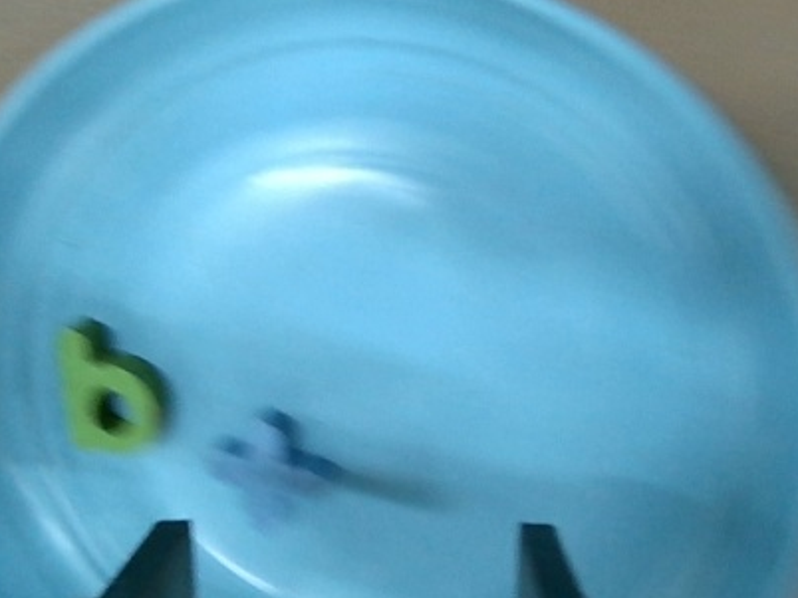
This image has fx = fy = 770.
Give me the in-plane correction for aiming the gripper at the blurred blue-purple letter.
19mm to the left / 16mm up
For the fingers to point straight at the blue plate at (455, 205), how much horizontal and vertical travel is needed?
22mm to the right / 81mm up
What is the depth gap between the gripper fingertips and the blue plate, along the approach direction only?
14mm
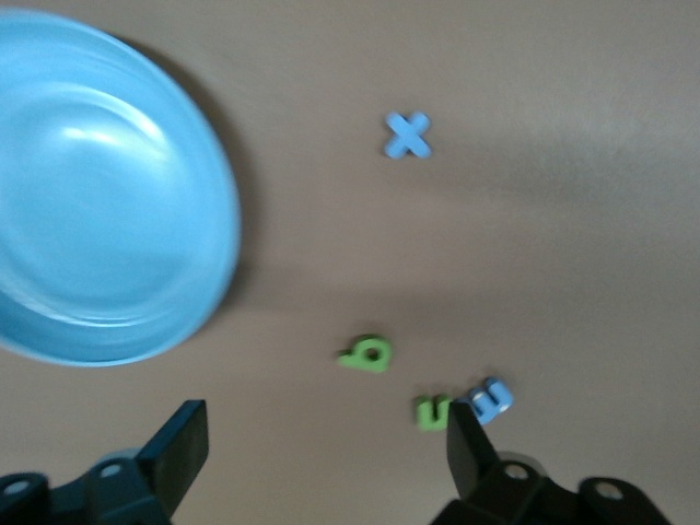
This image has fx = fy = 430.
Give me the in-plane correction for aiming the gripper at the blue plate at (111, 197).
136mm to the left / 96mm up
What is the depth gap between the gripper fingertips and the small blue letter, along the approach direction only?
131mm
